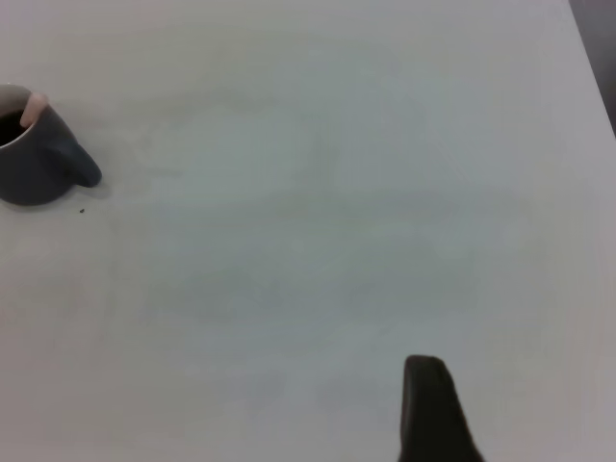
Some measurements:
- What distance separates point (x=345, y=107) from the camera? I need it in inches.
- I'd say 21.2 inches.
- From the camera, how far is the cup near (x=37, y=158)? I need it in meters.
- The camera is 0.467 meters from the cup near (x=37, y=158).
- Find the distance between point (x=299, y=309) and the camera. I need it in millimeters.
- Maybe 444 millimeters.
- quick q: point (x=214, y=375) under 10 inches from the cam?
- no
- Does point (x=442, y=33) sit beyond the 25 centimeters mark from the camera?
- yes
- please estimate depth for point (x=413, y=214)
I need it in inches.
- I'd say 19.0 inches.
